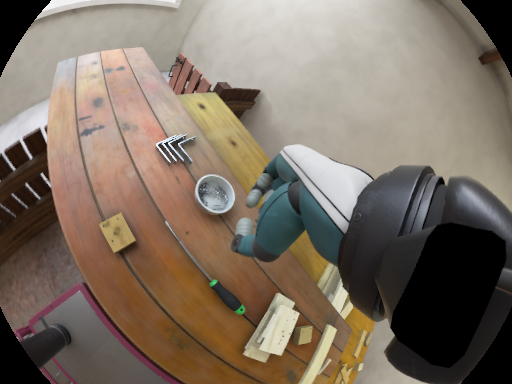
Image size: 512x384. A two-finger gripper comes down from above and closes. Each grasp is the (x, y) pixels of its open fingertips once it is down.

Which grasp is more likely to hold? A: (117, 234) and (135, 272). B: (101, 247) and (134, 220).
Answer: B

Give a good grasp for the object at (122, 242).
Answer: [[103, 243], [132, 224]]

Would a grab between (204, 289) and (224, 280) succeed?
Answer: Yes

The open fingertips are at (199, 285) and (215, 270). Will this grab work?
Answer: Yes

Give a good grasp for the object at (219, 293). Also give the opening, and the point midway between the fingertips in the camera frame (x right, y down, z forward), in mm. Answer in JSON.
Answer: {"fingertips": [[202, 296], [228, 279]], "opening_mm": 67, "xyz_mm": [-80, 192, 296]}

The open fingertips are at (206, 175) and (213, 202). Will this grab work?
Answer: Yes

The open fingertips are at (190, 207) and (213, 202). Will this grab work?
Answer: Yes

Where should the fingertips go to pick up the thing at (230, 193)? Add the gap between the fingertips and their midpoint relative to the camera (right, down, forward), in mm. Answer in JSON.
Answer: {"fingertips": [[200, 177], [217, 205]], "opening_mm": 82, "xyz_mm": [-112, -2, 392]}

